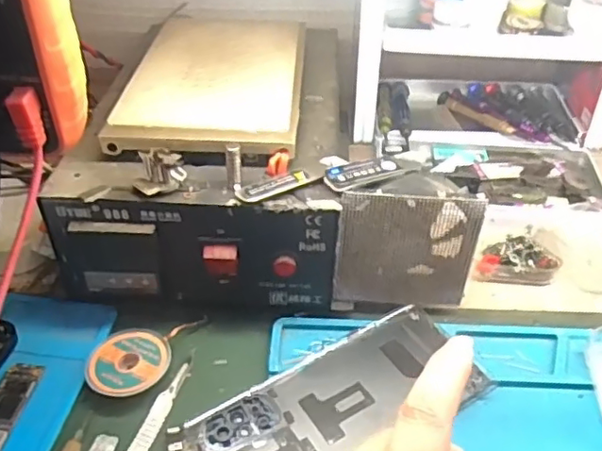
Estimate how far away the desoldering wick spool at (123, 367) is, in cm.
33.0
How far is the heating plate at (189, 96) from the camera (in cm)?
40.6
